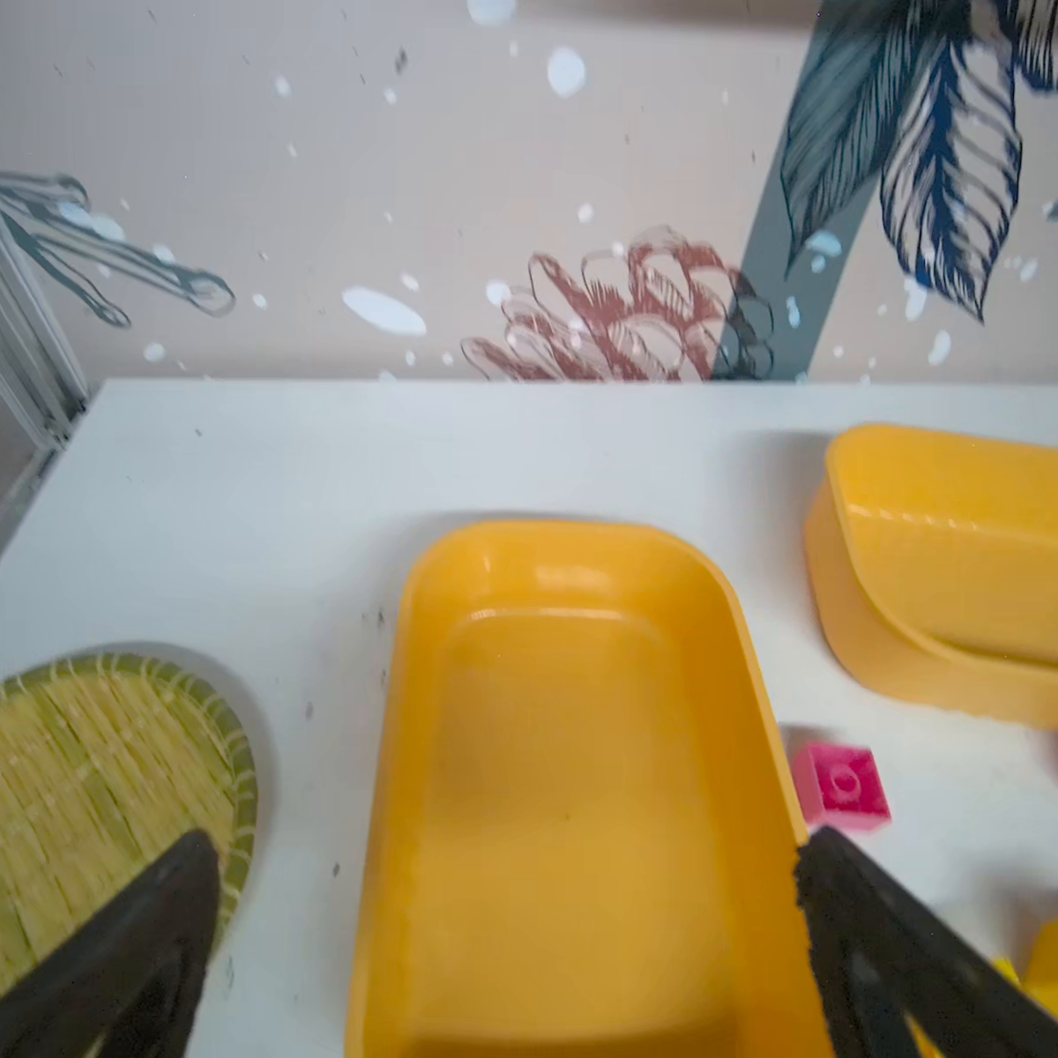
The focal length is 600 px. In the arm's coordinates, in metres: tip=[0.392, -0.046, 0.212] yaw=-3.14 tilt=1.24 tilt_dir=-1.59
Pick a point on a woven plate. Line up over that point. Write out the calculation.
Woven plate: at (12, 805)
Spot straight below the gripper: (478, 1025)
Error right in the image ≈ -0.213 m
Error up in the image ≈ 0.074 m
Image right, in the arm's axes = (cos(yaw), sin(yaw)) = (cos(-3.14), sin(-3.14)) = (-1.000, -0.002)
Image up, in the arm's axes = (-sin(yaw), cos(yaw)) = (0.002, -1.000)
Move = error right × image right + error up × image up = -0.213 × (-1.000, -0.002) + 0.074 × (0.002, -1.000) = (0.213, -0.074) m
New position = tip + move = (0.392, -0.046) + (0.213, -0.074) = (0.605, -0.120) m
Length of the move = √(0.213² + (-0.074)²) = 0.225 m
Lined up before moving (within 0.02 m)? 0.225 ≥ 0.02, so no
